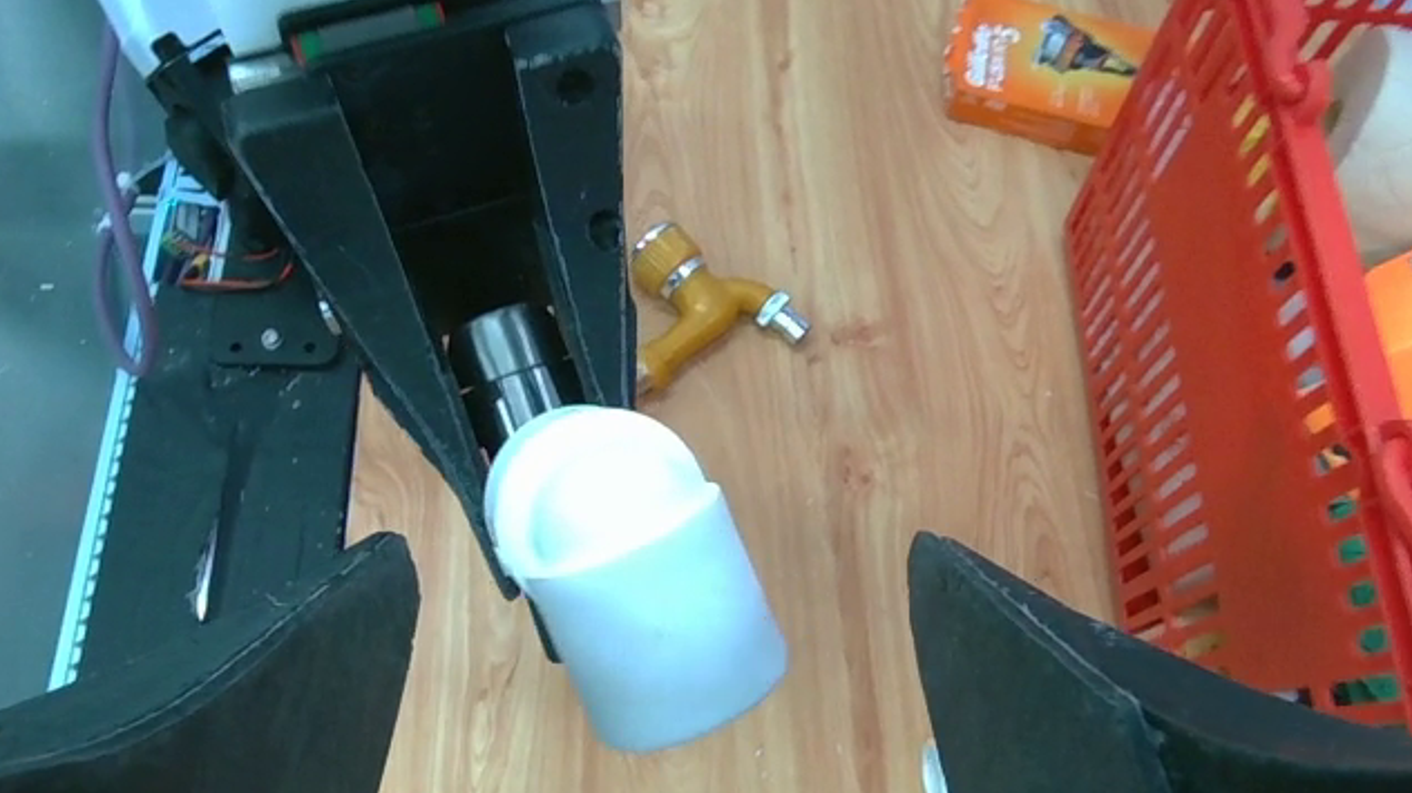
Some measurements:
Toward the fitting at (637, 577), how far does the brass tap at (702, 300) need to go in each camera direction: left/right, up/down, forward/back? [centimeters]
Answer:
2.4 cm left, 10.2 cm down and 40.2 cm back.
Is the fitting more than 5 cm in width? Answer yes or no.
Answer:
No.
